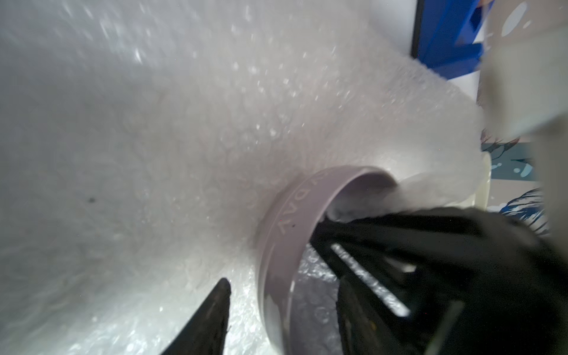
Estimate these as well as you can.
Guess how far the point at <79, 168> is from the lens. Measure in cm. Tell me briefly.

I'd say 8.4 cm.

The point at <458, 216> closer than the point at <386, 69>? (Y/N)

Y

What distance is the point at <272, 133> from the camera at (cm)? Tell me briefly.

It's about 13.9 cm away.

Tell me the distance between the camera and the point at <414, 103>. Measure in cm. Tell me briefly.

Somewhere near 27.6 cm.

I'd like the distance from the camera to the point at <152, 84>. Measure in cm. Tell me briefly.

I'd say 9.6 cm.

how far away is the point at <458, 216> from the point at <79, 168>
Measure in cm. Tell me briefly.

Around 18.1 cm.

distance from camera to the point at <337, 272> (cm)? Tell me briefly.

11.4 cm.

